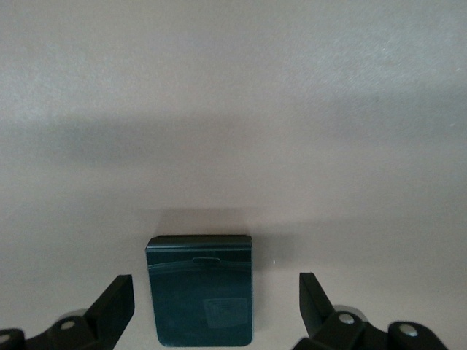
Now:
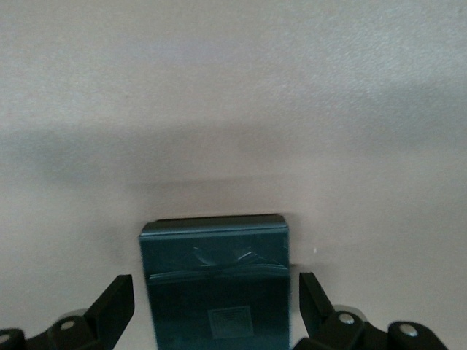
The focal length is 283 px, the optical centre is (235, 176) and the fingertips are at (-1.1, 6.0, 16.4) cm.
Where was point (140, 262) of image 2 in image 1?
[143, 266]
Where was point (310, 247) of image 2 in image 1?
[270, 260]
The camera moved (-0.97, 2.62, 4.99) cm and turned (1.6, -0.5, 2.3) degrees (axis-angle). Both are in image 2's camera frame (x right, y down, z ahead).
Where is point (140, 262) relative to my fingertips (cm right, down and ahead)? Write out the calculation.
Same point in image 1: (143, 266)
Lens distortion: small
Corrected for the turn = (143, 266) rotated by (-1.6, 0.5, -2.3) degrees = (149, 278)
Disparity in y = 278 − 262 = 16 px
Pixels from centre = 278 − 176 = 102 px
Depth = (focal length × move down − pixels from centre × move ahead) / disparity = (283 × 2.62 − 102 × 4.99) / 16 = (741.46 − 508.98) / 16 = 232.48 / 16 = 14.5 cm
Right of the camera = (x − centre x) × depth / focal length = (140 − 235) × 14.5 / 283 = -4.9 cm
Down from the camera = (y − centre y) × depth / focal length = (262 − 176) × 14.5 / 283 = 4.4 cm
From the fingertips = (right, down, depth) − fingertips = (-4.9, 4.4, 14.5) − (-1.1, 6.0, 16.4) = (-3.8, -1.6, -1.9) cm
Between the fingers? maybe
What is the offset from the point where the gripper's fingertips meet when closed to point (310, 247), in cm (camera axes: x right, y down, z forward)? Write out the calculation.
Same point in image 1: (270, 260)
Lens distortion: small
Corrected for the turn = (270, 260) rotated by (-1.6, 0.5, -2.3) degrees = (276, 267)
Disparity in x = 276 − 310 = -34 px
Pixels from centre = 276 − 235 = 41 px
Depth = (focal length × move right − pixels from centre × move ahead) / disparity = (283 × (-0.97) − 41 × 4.99) / (-34) = (-274.51 − 204.59) / (-34) = -479.1 / (-34) = 14.1 cm
Right of the camera = (x − centre x) × depth / focal length = (310 − 235) × 14.1 / 283 = 3.7 cm
Down from the camera = (y − centre y) × depth / focal length = (247 − 176) × 14.1 / 283 = 3.5 cm
From the fingertips = (right, down, depth) − fingertips = (3.7, 3.5, 14.1) − (-1.1, 6.0, 16.4) = (4.8, -2.5, -2.3) cm
Between the fingers? no
